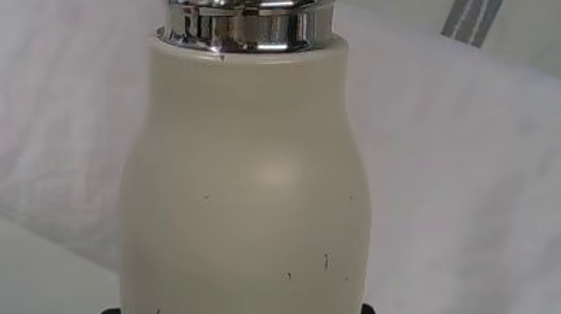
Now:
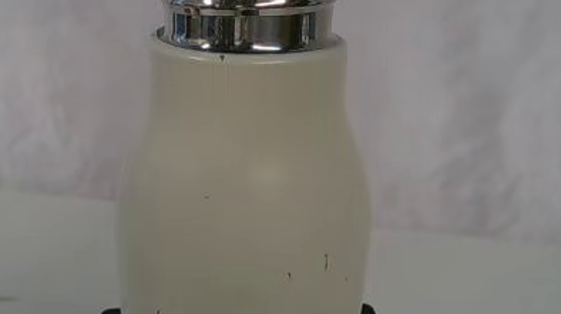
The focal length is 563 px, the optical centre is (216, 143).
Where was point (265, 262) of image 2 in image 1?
moved
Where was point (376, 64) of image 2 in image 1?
[403, 233]
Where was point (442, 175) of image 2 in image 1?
out of view
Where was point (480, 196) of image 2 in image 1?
out of view
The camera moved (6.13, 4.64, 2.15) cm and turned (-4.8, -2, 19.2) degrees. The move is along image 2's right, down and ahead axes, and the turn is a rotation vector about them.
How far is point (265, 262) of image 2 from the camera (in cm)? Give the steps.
Same point in image 1: it moved, so can't triangulate
Depth by eye: about 12.5 cm
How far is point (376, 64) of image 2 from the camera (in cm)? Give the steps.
Same point in image 1: (403, 233)
Lens distortion: small
Corrected for the turn = (403, 233) rotated by (4.8, 2, -19.2) degrees = (435, 117)
Parallax in x = 435 - 376 = 59 px
Pixels from centre = 435 - 216 = 219 px
Depth = (focal length * move right - pixels from centre * move ahead) / parallax = (563 * 6.13 - 219 * 2.15) / 59 = (3451.19 - 470.85) / 59 = 2980.34 / 59 = 50.5 cm
